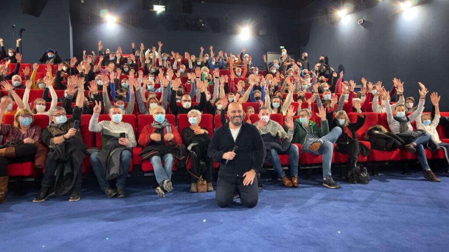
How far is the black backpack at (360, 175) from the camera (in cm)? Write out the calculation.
Opposite edges: (347, 176), (369, 176)
Real size ≈ 24.2 cm
Size in the image = 369 - 347 = 22 px
Focal length ≈ 330 px
Depth = focal length · real size / size in the image = 330 · 24.2 / 22 = 363.0 cm
